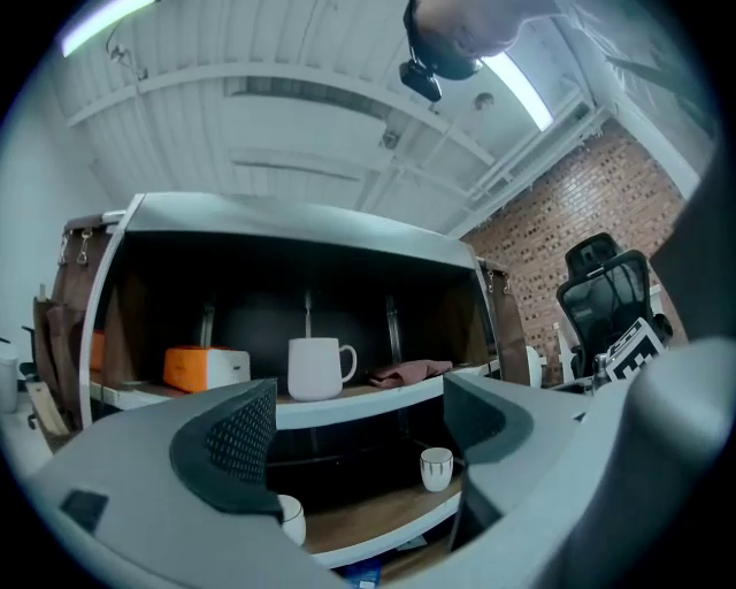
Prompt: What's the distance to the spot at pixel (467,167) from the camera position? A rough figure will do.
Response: 188 centimetres

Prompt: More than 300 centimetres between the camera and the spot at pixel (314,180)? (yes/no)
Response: No

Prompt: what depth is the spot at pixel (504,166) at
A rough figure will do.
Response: 162 centimetres

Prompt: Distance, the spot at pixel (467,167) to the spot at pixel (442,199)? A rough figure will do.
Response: 59 centimetres

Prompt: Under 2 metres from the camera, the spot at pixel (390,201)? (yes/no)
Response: No

